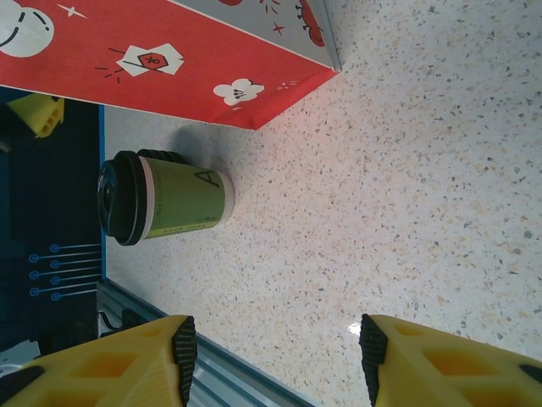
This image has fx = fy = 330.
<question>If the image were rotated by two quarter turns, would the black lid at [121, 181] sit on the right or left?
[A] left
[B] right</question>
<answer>[B]</answer>
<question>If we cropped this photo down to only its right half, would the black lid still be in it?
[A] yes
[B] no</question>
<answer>[B]</answer>
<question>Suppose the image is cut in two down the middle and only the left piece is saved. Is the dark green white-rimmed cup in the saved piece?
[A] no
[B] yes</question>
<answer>[B]</answer>
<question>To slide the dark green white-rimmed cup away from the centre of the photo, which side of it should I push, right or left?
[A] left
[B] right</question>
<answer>[B]</answer>
